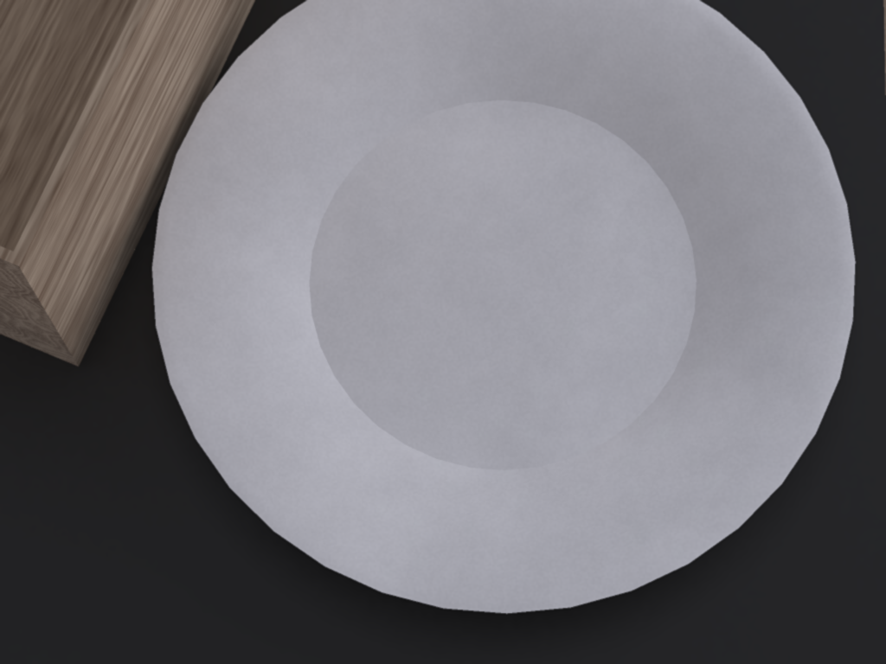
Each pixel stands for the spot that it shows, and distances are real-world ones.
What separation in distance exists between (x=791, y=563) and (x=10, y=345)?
18.9cm

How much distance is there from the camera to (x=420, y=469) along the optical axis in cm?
57.5

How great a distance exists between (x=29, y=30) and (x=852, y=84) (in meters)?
0.199

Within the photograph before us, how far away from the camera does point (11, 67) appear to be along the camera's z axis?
1.990ft

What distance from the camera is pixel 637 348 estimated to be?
584mm

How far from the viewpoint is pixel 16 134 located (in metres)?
0.602

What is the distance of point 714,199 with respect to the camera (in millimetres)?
590

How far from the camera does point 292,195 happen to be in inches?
23.29

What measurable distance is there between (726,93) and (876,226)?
0.157ft

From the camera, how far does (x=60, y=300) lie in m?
0.552

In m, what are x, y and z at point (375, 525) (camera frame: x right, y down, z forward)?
(-0.015, 0.043, 0.564)

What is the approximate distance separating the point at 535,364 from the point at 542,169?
48 millimetres

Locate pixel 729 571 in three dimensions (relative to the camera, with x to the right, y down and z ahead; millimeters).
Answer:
(65, 55, 573)

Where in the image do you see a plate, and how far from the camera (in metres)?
(503, 290), 0.588 metres

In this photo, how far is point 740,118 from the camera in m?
0.589
